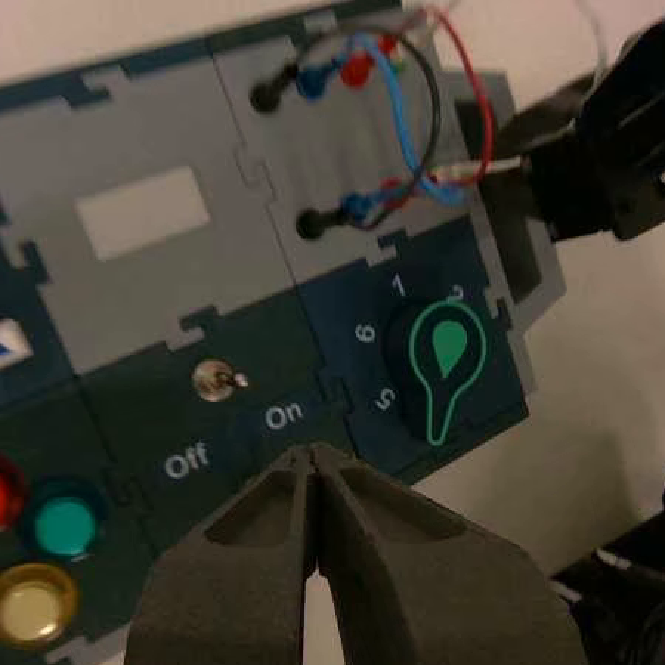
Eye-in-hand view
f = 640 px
1. To set a cup down right next to the top switch, which side of the image should it go on, left or right?
left
2. Scanning this image right to left, as in Arabic, would you reach the top switch after or before the centre?
after
